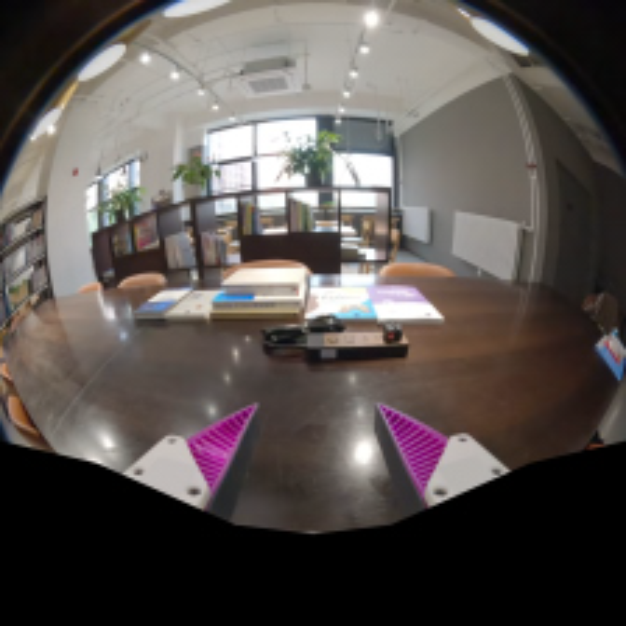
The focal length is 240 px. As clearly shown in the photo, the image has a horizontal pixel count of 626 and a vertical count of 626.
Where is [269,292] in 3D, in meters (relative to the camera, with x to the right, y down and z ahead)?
(-0.127, -0.059, 0.703)

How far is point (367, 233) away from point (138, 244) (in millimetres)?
3602

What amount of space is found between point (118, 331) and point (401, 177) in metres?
6.667

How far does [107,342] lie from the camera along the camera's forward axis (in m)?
0.549

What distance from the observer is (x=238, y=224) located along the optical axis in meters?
1.782

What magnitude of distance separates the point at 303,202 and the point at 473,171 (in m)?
2.797

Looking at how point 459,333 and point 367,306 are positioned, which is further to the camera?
point 367,306

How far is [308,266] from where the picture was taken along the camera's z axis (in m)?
1.857

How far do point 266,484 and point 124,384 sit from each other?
39.0 cm

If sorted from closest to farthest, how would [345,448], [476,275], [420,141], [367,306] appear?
[345,448]
[367,306]
[476,275]
[420,141]

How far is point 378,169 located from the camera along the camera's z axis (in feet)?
18.227

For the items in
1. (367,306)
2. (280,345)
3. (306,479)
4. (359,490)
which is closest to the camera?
(359,490)

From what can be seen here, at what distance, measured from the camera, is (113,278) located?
196.3 centimetres

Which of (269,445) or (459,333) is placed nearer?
(269,445)

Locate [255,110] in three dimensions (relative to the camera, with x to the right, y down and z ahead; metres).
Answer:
(-1.412, -4.931, 4.270)

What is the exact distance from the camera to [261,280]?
0.707 meters

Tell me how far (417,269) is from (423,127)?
188.51 inches

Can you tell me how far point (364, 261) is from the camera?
1.860 meters

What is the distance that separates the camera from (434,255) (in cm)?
424.8

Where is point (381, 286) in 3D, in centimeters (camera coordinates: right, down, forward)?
(24.6, -9.3, 85.9)

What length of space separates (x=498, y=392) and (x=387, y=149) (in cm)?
688.8

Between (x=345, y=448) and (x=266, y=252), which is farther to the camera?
(x=266, y=252)

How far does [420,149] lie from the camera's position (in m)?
3.988
